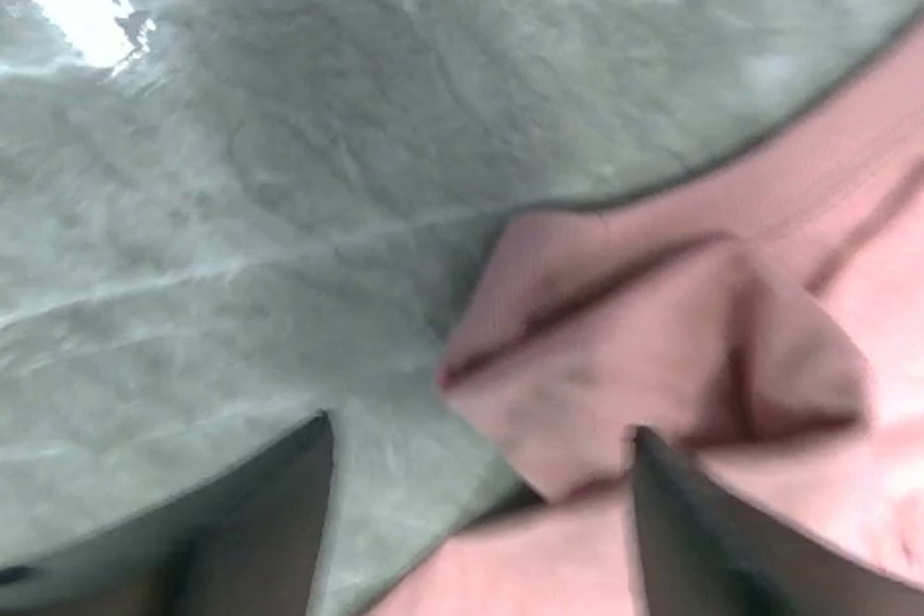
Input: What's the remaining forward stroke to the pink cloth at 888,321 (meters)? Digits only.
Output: 0.063
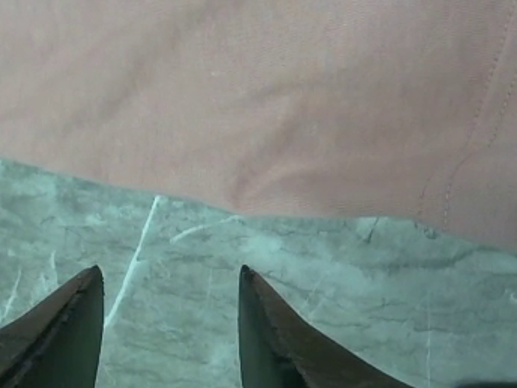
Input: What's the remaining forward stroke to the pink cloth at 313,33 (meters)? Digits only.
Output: 0.084
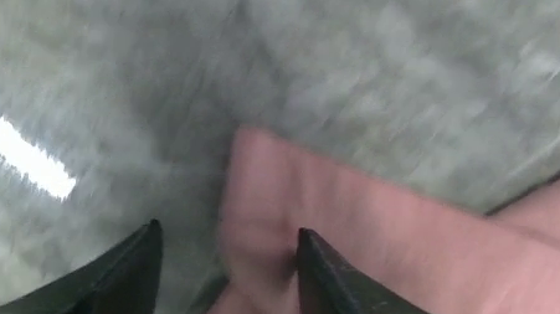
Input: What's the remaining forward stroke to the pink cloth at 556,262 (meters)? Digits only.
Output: 0.009
